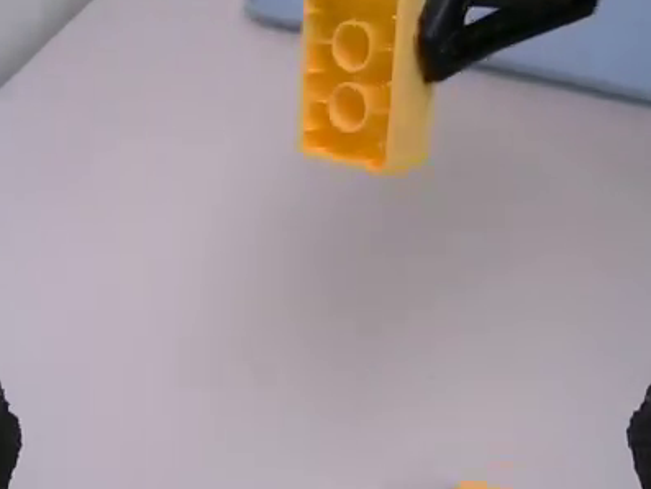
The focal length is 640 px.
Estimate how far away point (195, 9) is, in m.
0.575
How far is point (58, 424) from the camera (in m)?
0.324
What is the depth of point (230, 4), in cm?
58.1
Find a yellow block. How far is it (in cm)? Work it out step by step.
Position in the image: (363, 95)
Edges: (303, 75), (422, 77)
Size in the image = sqrt((422 - 303)^2 + (77 - 75)^2) = 119 px
Actual size ≈ 3.1 cm
Depth = focal length * actual size / size in the image = 640 * 3.1 / 119 = 16.7 cm
